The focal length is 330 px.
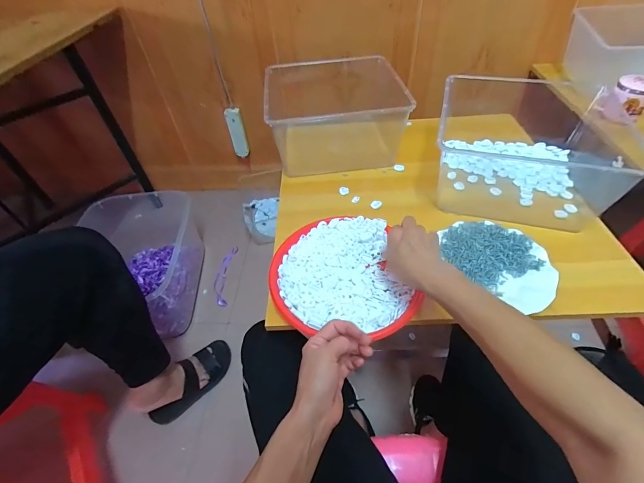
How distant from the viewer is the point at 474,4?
90.5cm

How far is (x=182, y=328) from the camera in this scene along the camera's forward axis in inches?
38.80

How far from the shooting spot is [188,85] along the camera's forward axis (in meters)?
1.102

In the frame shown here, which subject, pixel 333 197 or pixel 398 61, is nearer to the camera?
pixel 333 197

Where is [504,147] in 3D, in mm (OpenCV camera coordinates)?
(400, -206, 714)

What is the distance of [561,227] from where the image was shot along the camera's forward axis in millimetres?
582

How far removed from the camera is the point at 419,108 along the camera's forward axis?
3.578ft

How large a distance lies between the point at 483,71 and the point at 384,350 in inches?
35.45

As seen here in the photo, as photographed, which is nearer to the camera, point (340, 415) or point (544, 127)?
point (340, 415)

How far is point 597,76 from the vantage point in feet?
2.541

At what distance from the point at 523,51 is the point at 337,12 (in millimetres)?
562

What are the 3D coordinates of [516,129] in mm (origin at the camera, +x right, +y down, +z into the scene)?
(456, -262, 763)

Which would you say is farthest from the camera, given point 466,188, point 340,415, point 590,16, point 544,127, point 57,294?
point 544,127

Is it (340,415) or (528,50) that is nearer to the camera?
(340,415)

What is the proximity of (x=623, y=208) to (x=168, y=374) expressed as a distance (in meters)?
1.396

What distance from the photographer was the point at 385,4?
911 mm

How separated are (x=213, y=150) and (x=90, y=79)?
0.448 meters

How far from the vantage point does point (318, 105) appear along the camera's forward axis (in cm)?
107.6

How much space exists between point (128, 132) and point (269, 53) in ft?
1.837

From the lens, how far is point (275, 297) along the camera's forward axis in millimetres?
487

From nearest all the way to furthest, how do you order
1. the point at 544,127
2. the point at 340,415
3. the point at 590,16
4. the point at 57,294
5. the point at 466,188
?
the point at 340,415
the point at 57,294
the point at 466,188
the point at 590,16
the point at 544,127

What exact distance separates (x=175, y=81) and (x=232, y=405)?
1.021m

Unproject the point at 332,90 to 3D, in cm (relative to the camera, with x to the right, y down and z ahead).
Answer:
(3.4, -49.2, 106.1)
